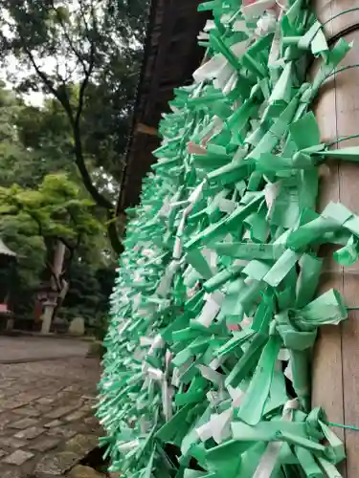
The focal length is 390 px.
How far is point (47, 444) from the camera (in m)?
3.314
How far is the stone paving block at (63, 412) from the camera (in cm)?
434.6
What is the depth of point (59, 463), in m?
2.908
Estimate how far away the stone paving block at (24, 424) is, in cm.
378.5
